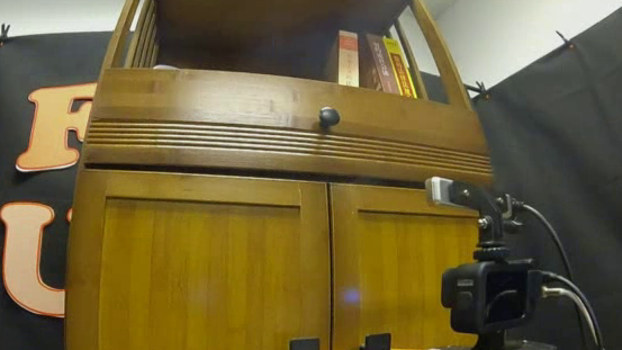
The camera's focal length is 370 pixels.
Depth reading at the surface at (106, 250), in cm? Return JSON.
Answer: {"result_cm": 30.3}
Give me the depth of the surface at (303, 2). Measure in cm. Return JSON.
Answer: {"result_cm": 77.3}
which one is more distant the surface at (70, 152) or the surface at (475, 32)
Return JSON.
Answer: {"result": "surface at (475, 32)"}
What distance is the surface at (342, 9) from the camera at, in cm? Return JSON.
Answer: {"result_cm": 79.6}
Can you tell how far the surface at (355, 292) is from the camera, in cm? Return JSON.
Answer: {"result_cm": 37.7}
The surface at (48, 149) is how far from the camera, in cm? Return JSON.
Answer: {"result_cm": 74.9}
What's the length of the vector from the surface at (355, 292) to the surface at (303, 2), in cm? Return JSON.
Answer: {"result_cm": 73.1}
